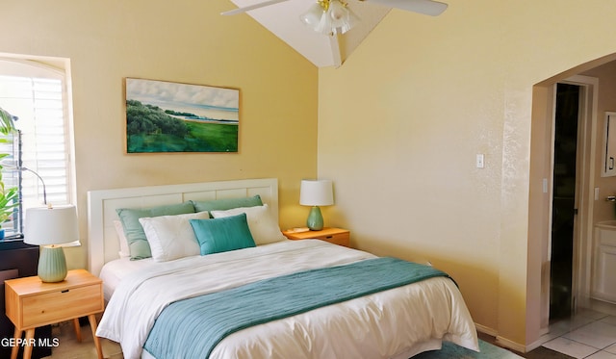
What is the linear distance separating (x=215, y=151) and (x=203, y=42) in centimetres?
101

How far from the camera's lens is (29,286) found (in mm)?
3082

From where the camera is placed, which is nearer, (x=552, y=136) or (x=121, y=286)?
(x=121, y=286)

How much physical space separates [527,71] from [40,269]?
3.65 m

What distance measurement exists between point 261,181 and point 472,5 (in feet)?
8.26

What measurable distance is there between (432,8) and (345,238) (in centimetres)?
289

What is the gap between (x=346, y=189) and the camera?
5.00 meters

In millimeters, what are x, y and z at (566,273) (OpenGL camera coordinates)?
(2479, -905, -4480)

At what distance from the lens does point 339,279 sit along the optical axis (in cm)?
303

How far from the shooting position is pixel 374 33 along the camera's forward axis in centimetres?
457

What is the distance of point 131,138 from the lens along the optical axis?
397 centimetres

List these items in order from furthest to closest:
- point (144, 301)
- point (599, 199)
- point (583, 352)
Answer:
point (599, 199) > point (583, 352) > point (144, 301)

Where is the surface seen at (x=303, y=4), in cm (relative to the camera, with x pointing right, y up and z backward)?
(-4, 160, -426)

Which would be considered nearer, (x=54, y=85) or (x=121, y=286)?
(x=121, y=286)

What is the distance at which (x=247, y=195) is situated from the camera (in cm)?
470

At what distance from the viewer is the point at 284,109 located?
4977mm

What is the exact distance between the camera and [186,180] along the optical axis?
171 inches

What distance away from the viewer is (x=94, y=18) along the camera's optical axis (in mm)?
3723

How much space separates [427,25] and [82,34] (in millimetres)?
2850

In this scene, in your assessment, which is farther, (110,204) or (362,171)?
(362,171)

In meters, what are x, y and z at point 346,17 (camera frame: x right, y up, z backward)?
(0.23, 0.95, -2.75)

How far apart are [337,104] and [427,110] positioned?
3.97ft

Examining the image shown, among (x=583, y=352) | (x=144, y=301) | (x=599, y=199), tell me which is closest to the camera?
(x=144, y=301)
